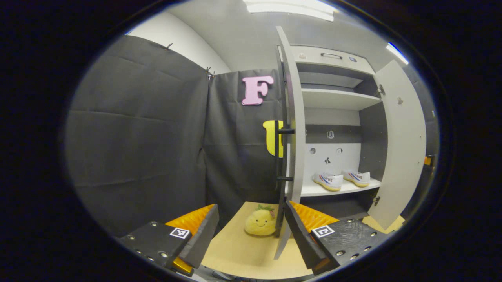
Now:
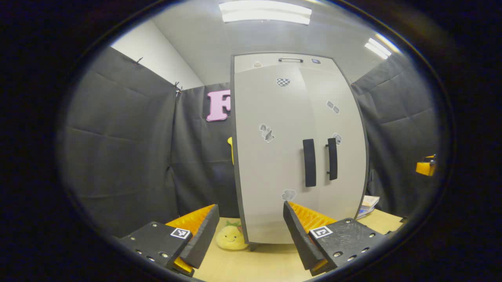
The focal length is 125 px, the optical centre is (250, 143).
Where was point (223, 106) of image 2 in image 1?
[259, 91]
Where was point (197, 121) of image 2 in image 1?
[232, 104]
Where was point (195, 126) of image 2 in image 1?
[230, 109]
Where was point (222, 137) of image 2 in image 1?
[257, 121]
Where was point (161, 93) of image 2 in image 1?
[194, 77]
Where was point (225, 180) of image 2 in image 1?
[256, 165]
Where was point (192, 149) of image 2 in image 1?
[226, 132]
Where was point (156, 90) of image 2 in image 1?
[189, 73]
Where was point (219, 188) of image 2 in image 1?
[249, 173]
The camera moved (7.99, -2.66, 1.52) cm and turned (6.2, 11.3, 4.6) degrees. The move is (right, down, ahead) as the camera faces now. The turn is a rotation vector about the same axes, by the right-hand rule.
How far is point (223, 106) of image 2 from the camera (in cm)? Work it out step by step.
In image 1: (259, 91)
Lens distortion: too large to triangulate
Estimated depth: about 109.5 cm
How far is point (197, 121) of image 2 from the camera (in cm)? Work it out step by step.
In image 1: (232, 104)
Lens distortion: too large to triangulate
Estimated depth: about 102.5 cm
